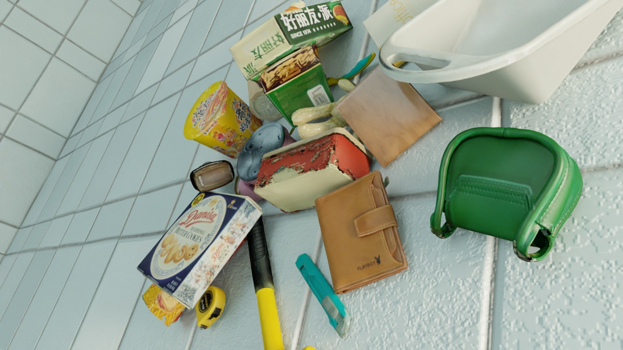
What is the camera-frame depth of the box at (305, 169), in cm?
64.9
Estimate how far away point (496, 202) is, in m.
0.408
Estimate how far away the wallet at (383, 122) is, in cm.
61.0
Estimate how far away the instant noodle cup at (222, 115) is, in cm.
91.8
